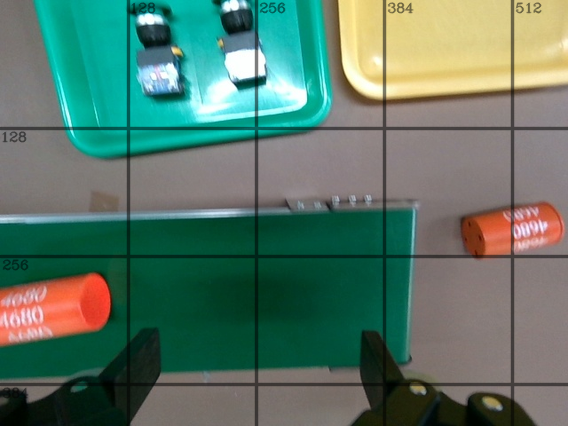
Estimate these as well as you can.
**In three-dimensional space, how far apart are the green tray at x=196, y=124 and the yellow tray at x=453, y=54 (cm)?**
27 centimeters

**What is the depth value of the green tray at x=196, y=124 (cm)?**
34 centimeters

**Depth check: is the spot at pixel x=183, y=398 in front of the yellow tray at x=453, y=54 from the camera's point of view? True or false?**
false

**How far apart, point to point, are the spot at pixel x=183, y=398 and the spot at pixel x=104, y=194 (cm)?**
25 centimeters

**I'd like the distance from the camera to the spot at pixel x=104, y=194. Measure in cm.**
36 centimeters

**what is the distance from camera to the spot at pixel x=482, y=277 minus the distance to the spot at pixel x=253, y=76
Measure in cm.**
7 centimeters

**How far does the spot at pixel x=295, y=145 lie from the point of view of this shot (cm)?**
35 centimeters

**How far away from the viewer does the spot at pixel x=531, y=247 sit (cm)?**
35 centimeters

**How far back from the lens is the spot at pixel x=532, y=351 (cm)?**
40 centimeters

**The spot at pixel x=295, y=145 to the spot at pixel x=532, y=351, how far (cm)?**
37 centimeters

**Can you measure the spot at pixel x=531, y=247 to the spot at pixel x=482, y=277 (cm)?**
6 centimeters

